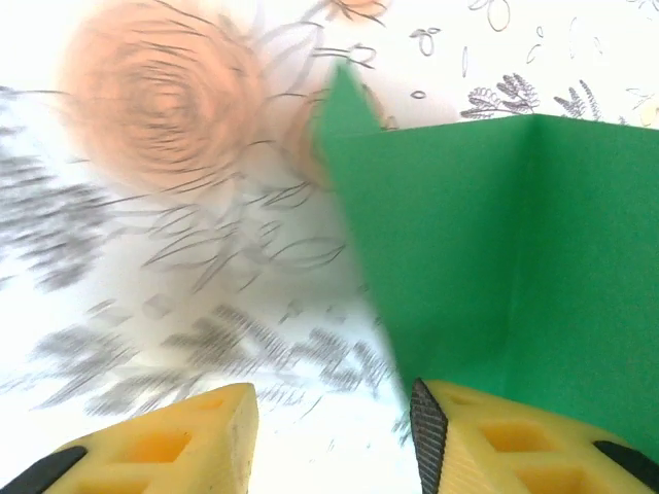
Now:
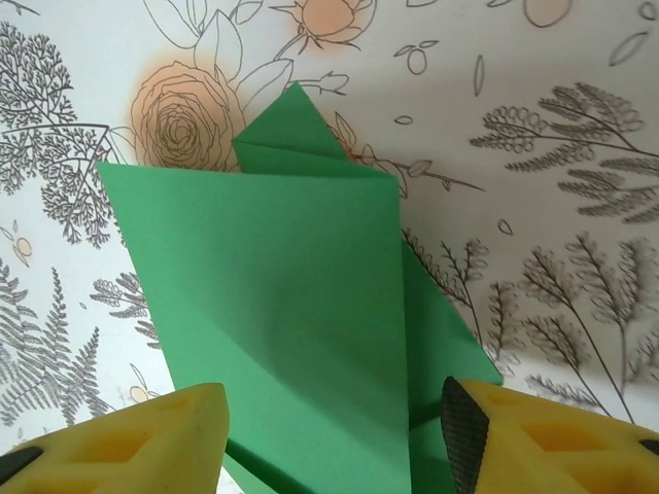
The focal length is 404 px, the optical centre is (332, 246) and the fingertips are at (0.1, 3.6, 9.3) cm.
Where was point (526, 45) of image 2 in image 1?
[489, 43]
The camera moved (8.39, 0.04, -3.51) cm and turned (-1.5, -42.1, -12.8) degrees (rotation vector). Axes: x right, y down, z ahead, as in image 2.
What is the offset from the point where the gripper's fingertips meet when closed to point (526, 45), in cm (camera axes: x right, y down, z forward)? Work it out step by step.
In image 1: (489, 43)
Lens distortion: small
Without the rotation = (489, 43) rotated by (1.5, 42.1, 12.8) degrees = (1303, -83)
Shift in x = 1303 - 526 = 777 px
Pixels from centre = 1303 - 332 = 971 px
Depth = (focal length * move right - pixels from centre * move ahead) / shift = (404 * 8.39 - 971 * (-3.51)) / 777 = (3389.56 - (-3408.21)) / 777 = 6797.77 / 777 = 8.7 cm
Right of the camera = (x - centre x) * depth / focal length = (526 - 332) * 8.7 / 404 = 4.2 cm
Down from the camera = (y - centre y) * depth / focal length = (45 - 246) * 8.7 / 404 = -4.3 cm
Offset = (right, down, depth) - fingertips = (4.2, -4.3, 8.7) - (0.1, 3.6, 9.3) = (4.1, -7.9, -0.6) cm
Between the fingers? no
